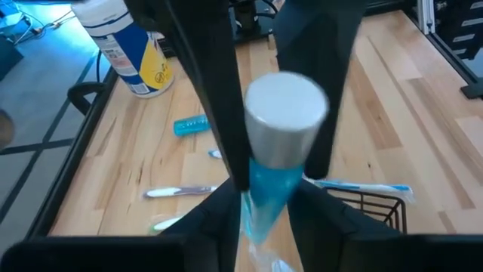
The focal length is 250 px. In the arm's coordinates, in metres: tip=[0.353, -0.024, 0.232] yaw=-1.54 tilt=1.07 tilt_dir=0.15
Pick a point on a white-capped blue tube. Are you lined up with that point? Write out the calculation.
White-capped blue tube: pixel (279, 143)
Spot straight below the gripper: (265, 180)
Error right in the image ≈ 0.011 m
Error up in the image ≈ -0.016 m (measured parallel to the ground, though from here the point appears above the landing spot)
Image right, in the arm's axes = (cos(yaw), sin(yaw)) = (cos(-1.54), sin(-1.54)) = (0.031, -1.000)
Image up, in the arm's axes = (-sin(yaw), cos(yaw)) = (1.000, 0.031)
Move = error right × image right + error up × image up = 0.011 × (0.031, -1.000) + (-0.016) × (1.000, 0.031) = (-0.016, -0.011) m
Goal = tip + move = (0.353, -0.024) + (-0.016, -0.011) = (0.337, -0.035) m
Length of the move = √((-0.016)² + (-0.011)²) = 0.019 m
Lined up (within 0.02 m)? 0.019 < 0.02, so yes
